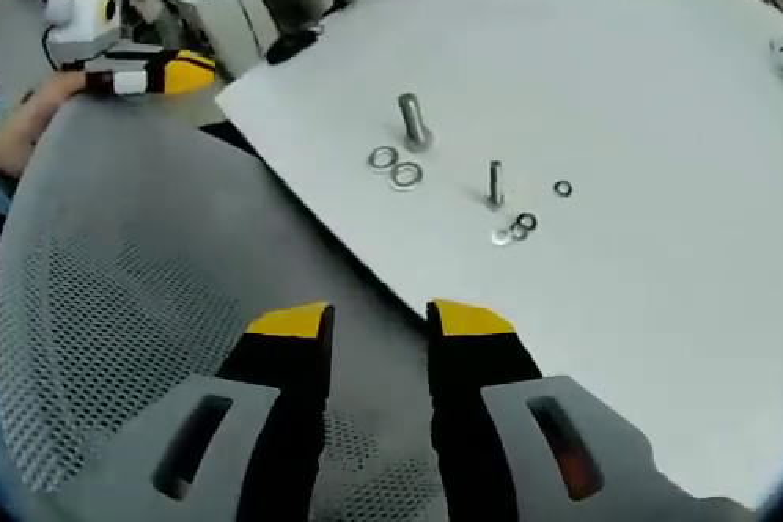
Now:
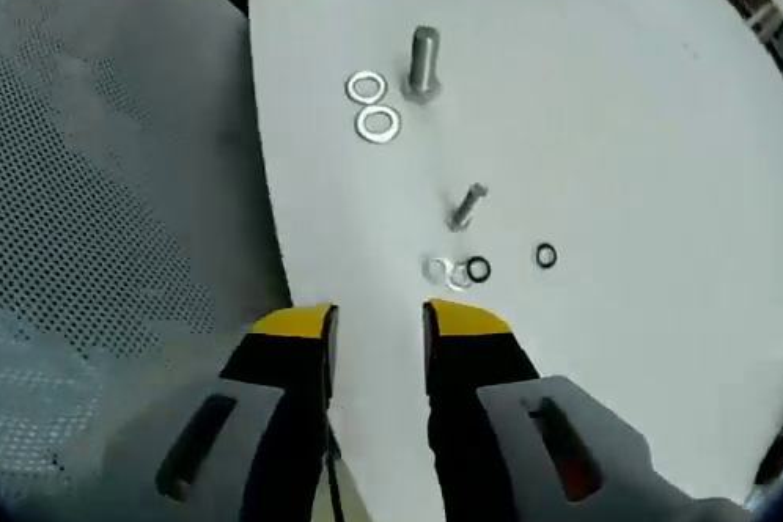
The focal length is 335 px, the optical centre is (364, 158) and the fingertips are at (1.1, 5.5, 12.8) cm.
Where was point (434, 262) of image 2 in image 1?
[496, 232]
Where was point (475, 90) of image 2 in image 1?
[455, 121]
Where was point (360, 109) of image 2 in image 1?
[387, 174]
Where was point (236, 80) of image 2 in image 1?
[280, 201]
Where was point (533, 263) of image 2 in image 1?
[556, 196]
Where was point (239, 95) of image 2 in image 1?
[288, 210]
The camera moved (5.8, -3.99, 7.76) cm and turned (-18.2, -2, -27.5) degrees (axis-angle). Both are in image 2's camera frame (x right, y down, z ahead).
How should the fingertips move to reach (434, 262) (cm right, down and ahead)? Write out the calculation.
Match in image 1: (496, 232)
Lens distortion: too large to triangulate
Depth by eye ≈ 21.7 cm
Right of the camera ≈ 4.7 cm
Down from the camera ≈ 7.1 cm
From the fingertips = (right, down, depth) − fingertips = (4.7, 7.1, 21.7) − (1.1, 5.5, 12.8) = (3.6, 1.6, 8.9) cm
Between the fingers? no
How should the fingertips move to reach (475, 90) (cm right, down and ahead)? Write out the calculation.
Match in image 1: (455, 121)
Lens distortion: too large to triangulate
Depth by eye ≈ 28.2 cm
Right of the camera ≈ 9.8 cm
Down from the camera ≈ -6.1 cm
From the fingertips = (right, down, depth) − fingertips = (9.8, -6.1, 28.2) − (1.1, 5.5, 12.8) = (8.7, -11.6, 15.4) cm
Between the fingers? no
